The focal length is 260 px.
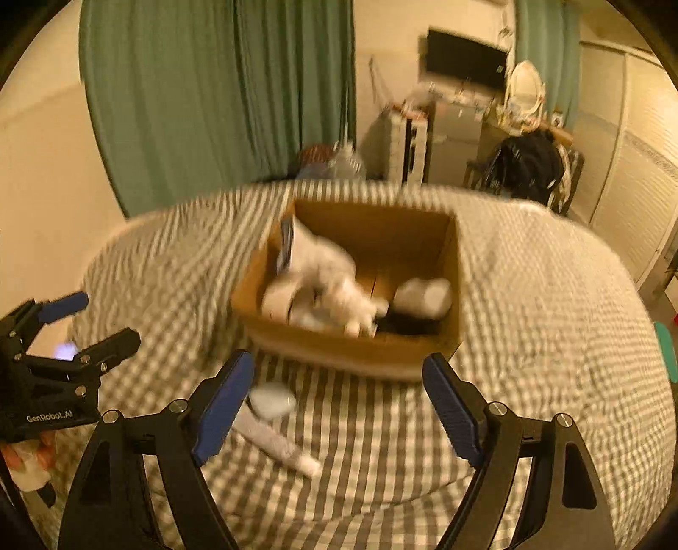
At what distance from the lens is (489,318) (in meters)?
0.31

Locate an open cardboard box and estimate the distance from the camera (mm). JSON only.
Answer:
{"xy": [352, 351], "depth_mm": 221}

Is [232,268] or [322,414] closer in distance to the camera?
[322,414]

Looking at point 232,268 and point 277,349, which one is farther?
point 232,268

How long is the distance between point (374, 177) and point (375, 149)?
0.898 ft

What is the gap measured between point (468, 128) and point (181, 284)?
202.3 centimetres

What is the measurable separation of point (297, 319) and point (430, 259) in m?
0.20

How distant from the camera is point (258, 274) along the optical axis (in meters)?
0.28

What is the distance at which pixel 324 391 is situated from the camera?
277 mm

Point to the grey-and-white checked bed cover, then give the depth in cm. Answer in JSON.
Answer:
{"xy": [530, 316], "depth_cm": 31.4}

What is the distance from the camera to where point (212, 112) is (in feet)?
4.10

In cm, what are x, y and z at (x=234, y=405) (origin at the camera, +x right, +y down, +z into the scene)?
(-4.2, 4.9, 9.2)

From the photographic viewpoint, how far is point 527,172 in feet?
3.20

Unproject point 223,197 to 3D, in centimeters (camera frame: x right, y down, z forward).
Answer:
(-26.0, -19.5, 52.8)

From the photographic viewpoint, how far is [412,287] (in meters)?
0.29

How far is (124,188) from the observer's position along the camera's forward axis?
683mm

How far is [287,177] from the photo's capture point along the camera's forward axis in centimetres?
224.5

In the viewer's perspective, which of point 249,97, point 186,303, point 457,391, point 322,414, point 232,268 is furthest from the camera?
point 249,97

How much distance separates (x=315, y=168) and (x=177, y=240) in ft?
5.59
